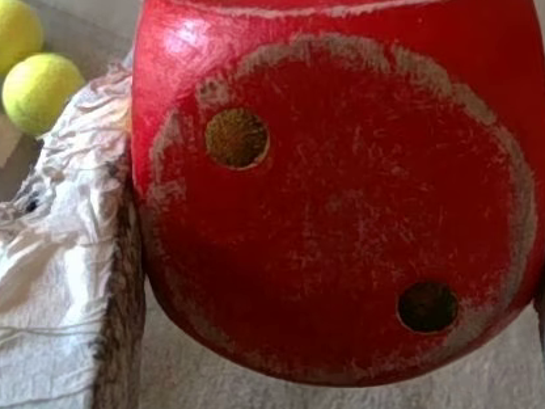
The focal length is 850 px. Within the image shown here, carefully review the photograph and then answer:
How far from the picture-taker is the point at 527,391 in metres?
0.676

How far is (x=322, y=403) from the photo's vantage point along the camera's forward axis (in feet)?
2.206

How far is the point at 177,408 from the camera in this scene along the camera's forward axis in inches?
26.43

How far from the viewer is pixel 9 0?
69.2 cm

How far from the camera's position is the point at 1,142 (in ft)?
2.343

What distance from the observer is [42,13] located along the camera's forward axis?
0.740 metres
